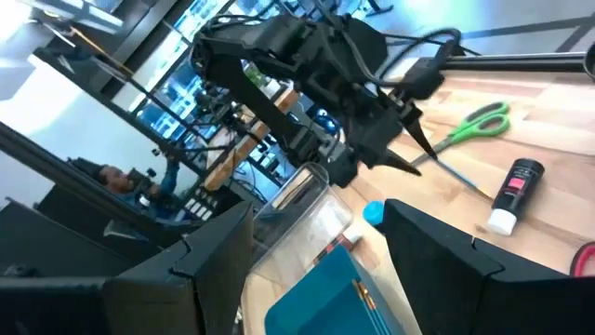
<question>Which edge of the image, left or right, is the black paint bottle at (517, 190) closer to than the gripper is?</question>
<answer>right</answer>
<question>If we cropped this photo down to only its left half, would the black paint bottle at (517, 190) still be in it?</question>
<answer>no</answer>
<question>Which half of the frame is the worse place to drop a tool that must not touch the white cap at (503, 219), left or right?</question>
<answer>right</answer>
